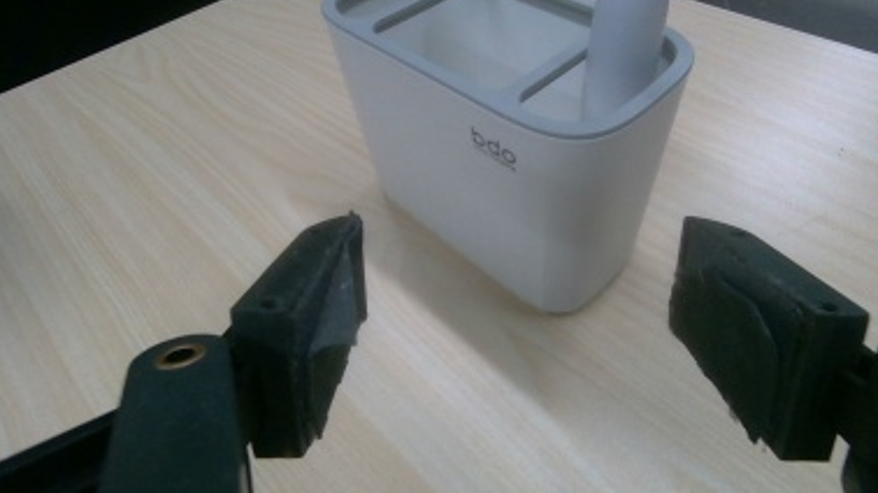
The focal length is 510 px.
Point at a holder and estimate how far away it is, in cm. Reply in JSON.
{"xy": [493, 168], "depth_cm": 18.0}
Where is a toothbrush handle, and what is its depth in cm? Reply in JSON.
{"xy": [625, 29], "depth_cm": 15.7}
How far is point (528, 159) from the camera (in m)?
0.164
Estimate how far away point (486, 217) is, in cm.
21.1
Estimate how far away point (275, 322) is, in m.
0.066
